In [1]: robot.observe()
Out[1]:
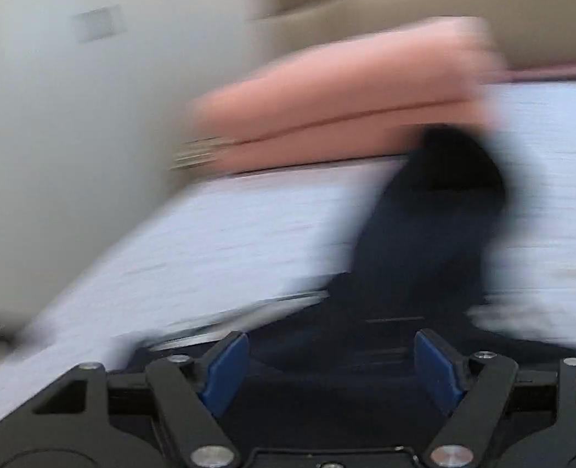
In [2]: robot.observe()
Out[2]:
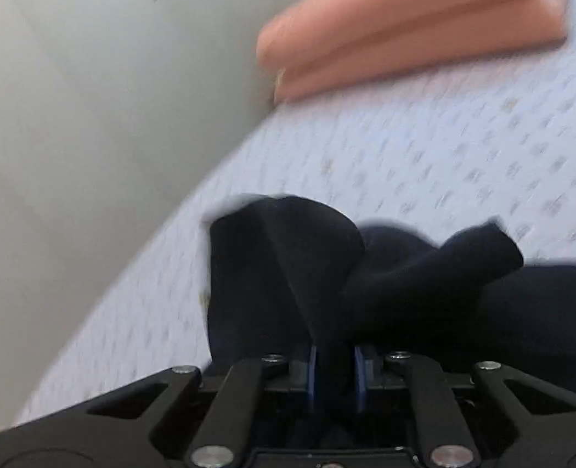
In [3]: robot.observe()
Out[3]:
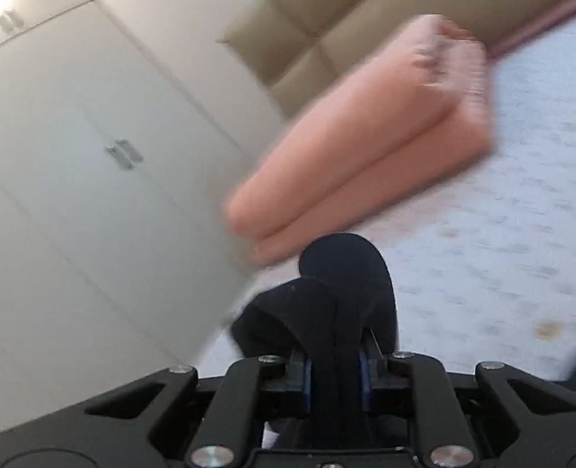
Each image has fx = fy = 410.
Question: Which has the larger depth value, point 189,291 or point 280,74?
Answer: point 189,291

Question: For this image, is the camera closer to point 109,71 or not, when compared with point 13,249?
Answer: nope

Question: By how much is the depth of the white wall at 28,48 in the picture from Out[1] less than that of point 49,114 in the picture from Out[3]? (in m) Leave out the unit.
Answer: 0.271

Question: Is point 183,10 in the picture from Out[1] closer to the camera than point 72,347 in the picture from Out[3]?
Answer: nope

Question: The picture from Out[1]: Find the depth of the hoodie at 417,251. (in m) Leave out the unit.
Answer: 0.381

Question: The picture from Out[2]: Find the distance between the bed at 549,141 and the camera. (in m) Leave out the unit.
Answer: 0.342

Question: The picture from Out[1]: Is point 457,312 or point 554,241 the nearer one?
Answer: point 457,312

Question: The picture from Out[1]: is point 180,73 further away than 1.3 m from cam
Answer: yep

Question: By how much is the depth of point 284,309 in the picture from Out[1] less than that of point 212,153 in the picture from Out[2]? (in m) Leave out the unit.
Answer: 1.165

